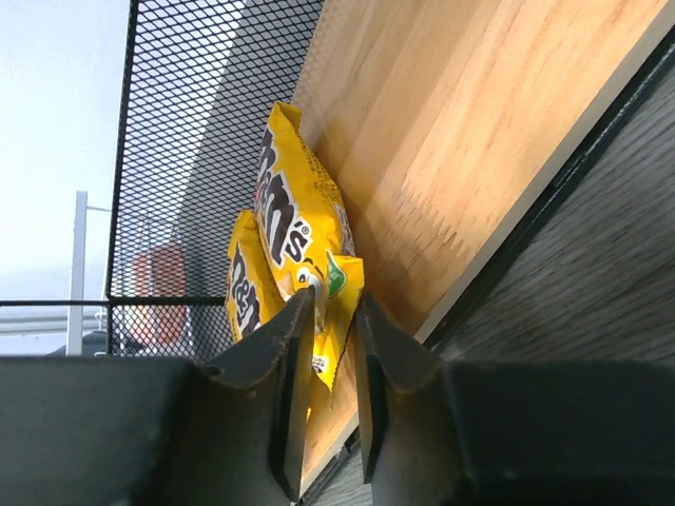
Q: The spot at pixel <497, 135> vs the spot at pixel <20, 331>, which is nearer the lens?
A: the spot at pixel <497, 135>
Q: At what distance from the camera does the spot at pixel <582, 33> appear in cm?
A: about 9.4 cm
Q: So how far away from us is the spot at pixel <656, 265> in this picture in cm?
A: about 9.3 cm
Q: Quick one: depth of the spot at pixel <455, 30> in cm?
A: about 12.6 cm
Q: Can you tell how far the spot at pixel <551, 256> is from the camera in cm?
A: about 11.4 cm
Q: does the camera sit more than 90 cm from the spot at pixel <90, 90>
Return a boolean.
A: false
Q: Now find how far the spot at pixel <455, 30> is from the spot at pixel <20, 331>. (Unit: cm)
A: about 84.7 cm
